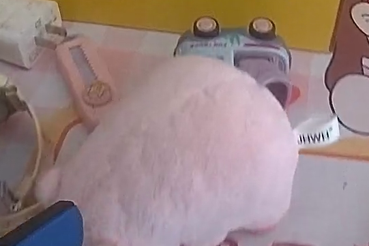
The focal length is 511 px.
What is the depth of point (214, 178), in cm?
18.0
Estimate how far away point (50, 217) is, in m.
0.12
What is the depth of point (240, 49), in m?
0.26
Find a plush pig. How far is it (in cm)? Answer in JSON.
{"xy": [188, 170], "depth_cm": 17.8}
